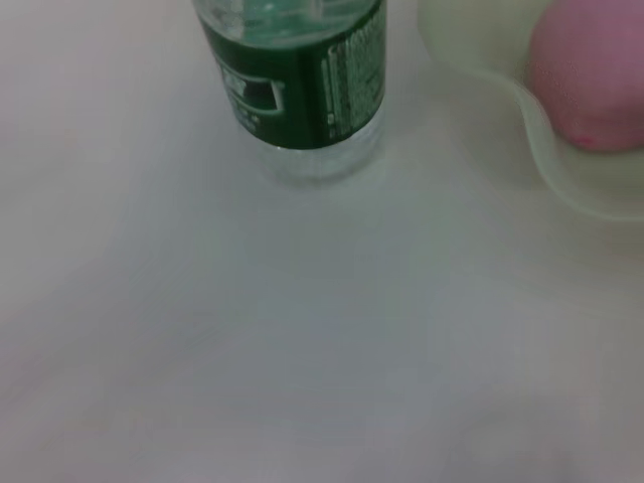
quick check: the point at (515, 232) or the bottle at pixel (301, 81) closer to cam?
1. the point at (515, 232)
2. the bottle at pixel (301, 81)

2. the bottle at pixel (301, 81)

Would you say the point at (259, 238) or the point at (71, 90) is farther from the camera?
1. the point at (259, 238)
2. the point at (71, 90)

2. the point at (71, 90)

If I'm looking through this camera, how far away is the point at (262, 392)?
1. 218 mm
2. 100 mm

1. 218 mm

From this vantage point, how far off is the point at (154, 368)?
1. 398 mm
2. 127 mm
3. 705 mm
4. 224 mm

4. 224 mm

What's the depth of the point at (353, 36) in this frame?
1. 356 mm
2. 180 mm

2. 180 mm

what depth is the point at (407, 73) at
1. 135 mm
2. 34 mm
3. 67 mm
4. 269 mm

4. 269 mm

